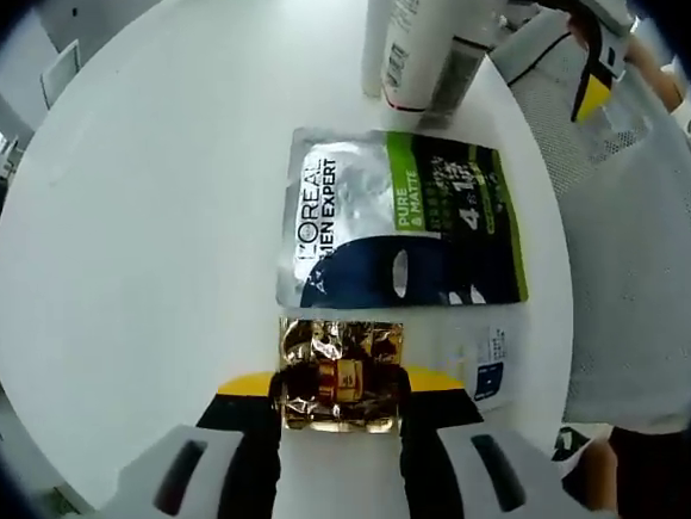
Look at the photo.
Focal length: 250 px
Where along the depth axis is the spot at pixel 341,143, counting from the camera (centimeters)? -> The spot at pixel 341,143 sits about 15.6 centimeters away.
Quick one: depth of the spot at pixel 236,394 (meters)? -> Somewhere near 0.078 meters.
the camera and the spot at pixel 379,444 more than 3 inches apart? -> Yes
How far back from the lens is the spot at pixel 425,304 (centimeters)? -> About 13.1 centimeters from the camera.
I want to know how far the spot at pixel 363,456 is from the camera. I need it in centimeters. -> The camera is 11.0 centimeters from the spot at pixel 363,456.
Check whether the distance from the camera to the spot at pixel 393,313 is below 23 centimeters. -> Yes
